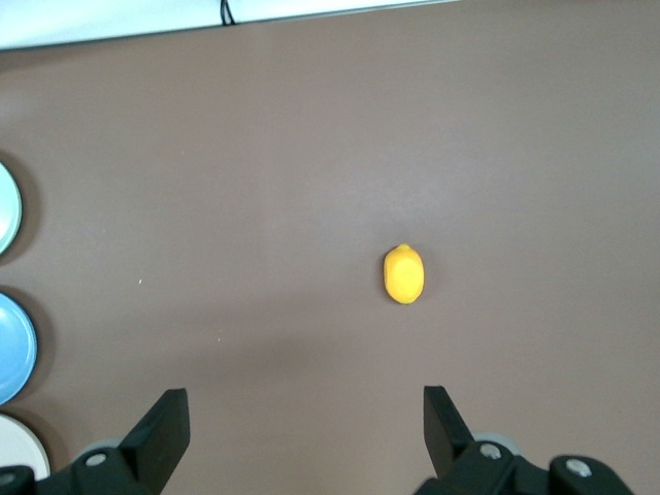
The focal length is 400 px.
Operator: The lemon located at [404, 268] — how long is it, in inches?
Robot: 3.6
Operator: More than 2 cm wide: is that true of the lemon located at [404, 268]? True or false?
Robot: True.
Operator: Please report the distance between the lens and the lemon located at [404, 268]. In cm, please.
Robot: 59.4
